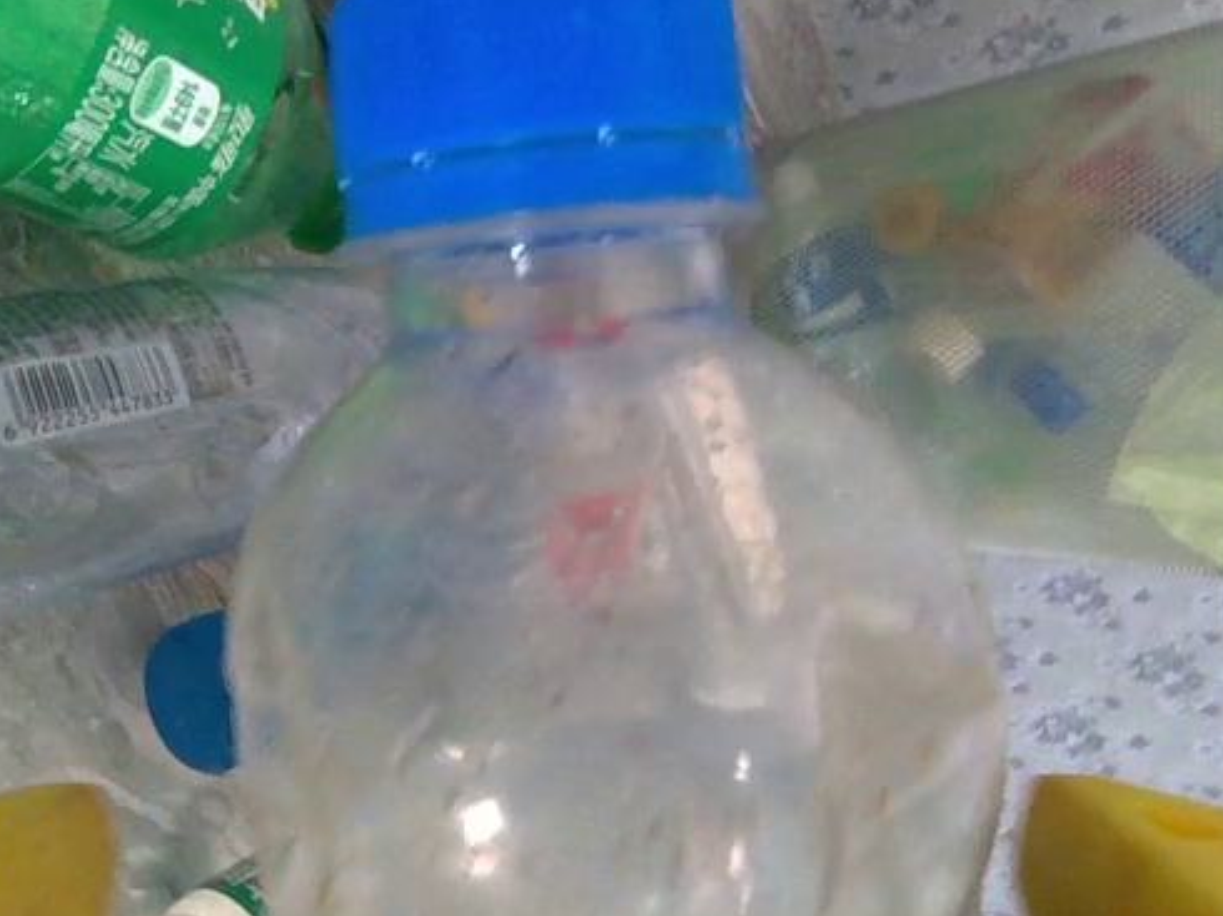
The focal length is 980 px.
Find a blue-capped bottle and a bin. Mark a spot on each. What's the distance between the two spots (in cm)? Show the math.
Blue-capped bottle: at (597, 692), depth ~ 8.0 cm
Bin: at (1134, 143), depth ~ 35.7 cm
Difference in the image plane ~ 25.3 cm
Depth difference = 35.7 - 8.0 = 27.7 cm
Distance = sqrt(difference in the image plane**2 + depth difference**2) = sqrt(25.3**2 + 27.7**2) = 37.5 cm
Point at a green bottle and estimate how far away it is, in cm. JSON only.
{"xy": [36, 43], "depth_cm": 13.5}
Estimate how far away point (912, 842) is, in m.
0.084
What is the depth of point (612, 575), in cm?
8.2
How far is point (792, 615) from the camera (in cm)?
8.3
